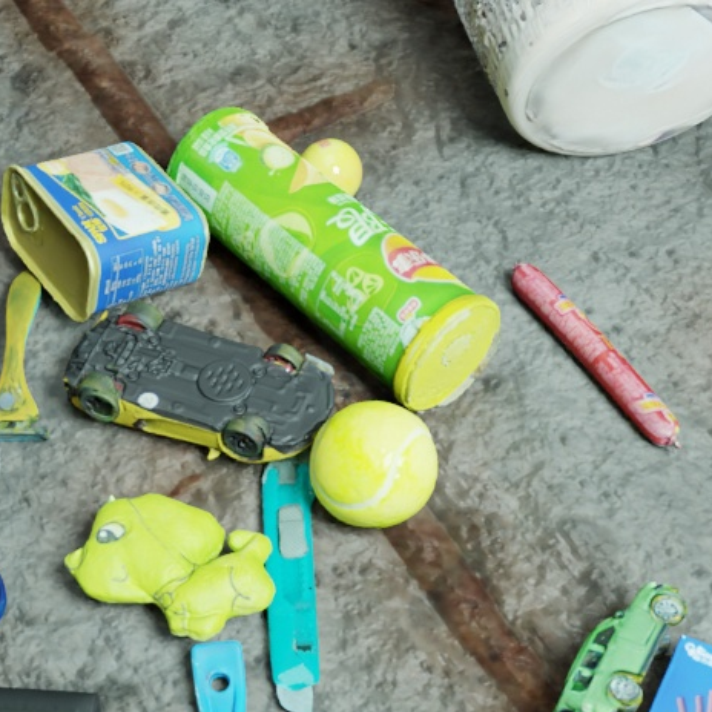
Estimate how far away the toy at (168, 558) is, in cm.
71.9
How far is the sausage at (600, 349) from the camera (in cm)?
78.0
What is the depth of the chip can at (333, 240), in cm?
80.0
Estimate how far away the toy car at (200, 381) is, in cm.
77.1
